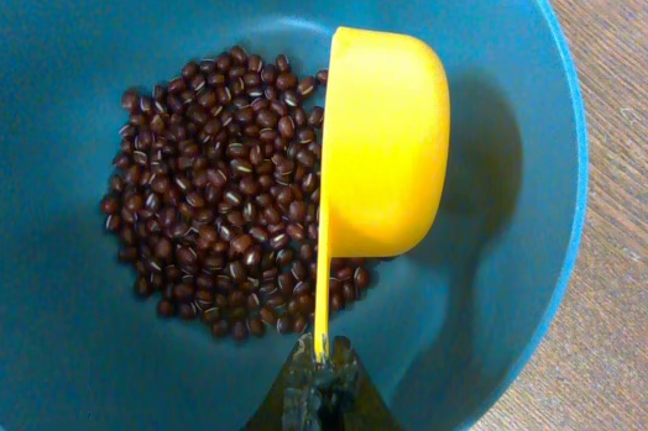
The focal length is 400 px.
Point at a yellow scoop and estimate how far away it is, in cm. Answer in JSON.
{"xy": [386, 103], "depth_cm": 9.8}
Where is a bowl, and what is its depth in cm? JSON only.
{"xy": [64, 361], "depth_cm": 11.5}
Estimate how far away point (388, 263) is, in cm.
15.2
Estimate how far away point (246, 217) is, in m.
0.15
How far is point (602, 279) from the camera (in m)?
0.19
